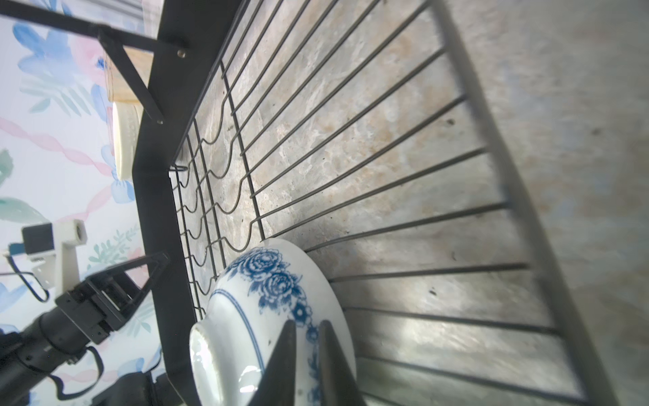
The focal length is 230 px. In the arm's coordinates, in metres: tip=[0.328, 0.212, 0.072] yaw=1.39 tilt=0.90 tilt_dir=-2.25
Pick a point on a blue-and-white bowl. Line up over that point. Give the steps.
Blue-and-white bowl: pixel (273, 286)
Spot straight below the gripper: (378, 288)
Gap right in the picture ≈ -0.024 m
Gap up in the picture ≈ 0.010 m
Picture right, in the arm's axes = (cos(yaw), sin(yaw)) = (cos(1.39), sin(1.39)) = (0.180, 0.984)
Picture up, in the arm's axes = (-sin(yaw), cos(yaw)) = (-0.984, 0.180)
Move = gap right × picture right + gap up × picture up = -0.024 × (0.180, 0.984) + 0.010 × (-0.984, 0.180) = (-0.014, -0.022) m
Goal = tip + move = (0.328, 0.212) + (-0.014, -0.022) = (0.314, 0.190) m
Distance to move = √((-0.014)² + (-0.022)²) = 0.026 m
Lined up before the move (within 0.02 m)? 0.026 ≥ 0.02, so no
